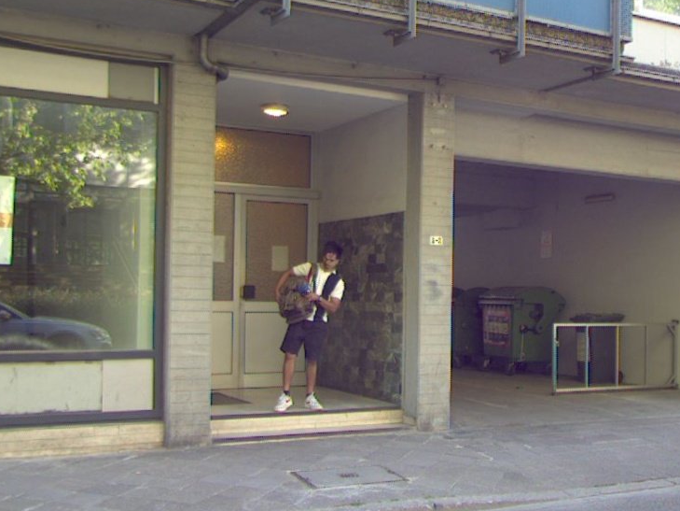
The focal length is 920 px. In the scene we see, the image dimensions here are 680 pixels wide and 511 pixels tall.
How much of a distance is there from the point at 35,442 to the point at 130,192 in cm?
238

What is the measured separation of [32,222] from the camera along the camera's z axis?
15952mm

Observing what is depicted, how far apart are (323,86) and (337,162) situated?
181 cm

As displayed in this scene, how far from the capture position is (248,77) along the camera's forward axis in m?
9.12

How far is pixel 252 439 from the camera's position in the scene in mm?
8516

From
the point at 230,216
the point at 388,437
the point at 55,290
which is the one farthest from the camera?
the point at 55,290

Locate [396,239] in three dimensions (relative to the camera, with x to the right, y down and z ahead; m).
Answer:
(0.60, -0.15, 9.56)

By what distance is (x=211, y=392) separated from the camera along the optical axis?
9.98m

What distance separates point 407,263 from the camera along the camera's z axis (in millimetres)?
9483

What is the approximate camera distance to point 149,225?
8366 mm

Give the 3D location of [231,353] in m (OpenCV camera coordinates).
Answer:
(-1.28, 1.14, 11.17)

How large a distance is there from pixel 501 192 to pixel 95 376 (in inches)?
381

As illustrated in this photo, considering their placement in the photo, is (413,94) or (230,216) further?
(230,216)

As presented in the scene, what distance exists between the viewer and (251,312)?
11.3m

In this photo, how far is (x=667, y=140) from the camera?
1176 cm

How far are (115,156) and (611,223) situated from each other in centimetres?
826

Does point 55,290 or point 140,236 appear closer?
point 140,236

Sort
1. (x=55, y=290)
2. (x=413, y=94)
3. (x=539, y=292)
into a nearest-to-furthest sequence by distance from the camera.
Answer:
(x=413, y=94)
(x=55, y=290)
(x=539, y=292)

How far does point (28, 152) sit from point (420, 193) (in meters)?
5.37

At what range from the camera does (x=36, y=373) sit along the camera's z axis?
7.93 m

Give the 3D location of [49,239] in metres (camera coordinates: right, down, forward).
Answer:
(-4.19, -0.21, 13.79)

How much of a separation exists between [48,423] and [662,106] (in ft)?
25.3

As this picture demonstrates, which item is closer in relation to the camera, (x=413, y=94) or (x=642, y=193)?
(x=413, y=94)
